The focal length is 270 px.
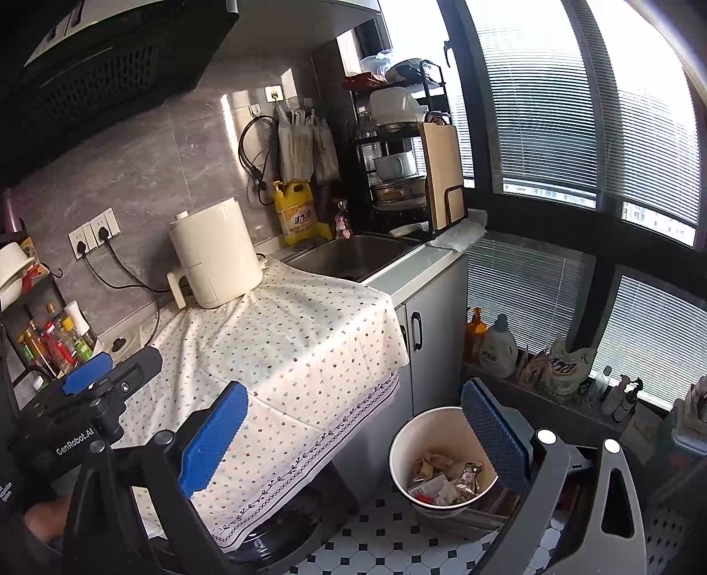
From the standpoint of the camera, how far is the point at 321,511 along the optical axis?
0.678 meters

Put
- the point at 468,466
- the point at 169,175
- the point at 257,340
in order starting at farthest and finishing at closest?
the point at 169,175 → the point at 468,466 → the point at 257,340

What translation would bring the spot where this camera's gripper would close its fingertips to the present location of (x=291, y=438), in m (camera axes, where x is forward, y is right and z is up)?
(0.325, -0.116, -0.215)

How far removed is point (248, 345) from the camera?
1.635 feet

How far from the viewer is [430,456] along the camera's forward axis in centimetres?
61.0

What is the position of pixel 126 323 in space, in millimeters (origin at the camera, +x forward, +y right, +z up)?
(651, -734, -65)

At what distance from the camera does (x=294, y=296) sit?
62.3 cm

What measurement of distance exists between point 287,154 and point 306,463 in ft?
3.046

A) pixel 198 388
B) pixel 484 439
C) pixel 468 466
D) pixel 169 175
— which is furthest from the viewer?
pixel 169 175

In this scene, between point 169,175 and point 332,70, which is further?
point 332,70

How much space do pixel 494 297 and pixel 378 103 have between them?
79.5cm

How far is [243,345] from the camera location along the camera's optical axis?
0.505 meters

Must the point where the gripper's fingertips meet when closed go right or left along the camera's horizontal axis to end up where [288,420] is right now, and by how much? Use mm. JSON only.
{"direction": "left", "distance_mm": 116}

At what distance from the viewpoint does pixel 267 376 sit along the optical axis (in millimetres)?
418

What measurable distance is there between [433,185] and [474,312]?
0.518m

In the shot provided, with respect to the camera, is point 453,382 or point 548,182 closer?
point 548,182

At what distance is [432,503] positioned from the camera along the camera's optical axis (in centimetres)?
52.3

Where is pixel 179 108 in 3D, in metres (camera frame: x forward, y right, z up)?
(0.567, -0.558, 0.627)

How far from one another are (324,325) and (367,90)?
751 millimetres

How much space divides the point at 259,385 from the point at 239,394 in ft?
1.074

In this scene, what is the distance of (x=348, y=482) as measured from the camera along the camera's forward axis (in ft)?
2.400

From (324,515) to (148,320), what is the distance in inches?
33.31

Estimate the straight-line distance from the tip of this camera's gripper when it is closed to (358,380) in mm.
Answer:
431

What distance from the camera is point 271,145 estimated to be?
828 mm

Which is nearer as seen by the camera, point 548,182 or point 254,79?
point 548,182

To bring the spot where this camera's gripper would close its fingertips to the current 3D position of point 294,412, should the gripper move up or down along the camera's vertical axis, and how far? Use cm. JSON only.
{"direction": "down", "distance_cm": 15.8}

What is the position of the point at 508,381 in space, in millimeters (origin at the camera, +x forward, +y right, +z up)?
(906, 606, -304)
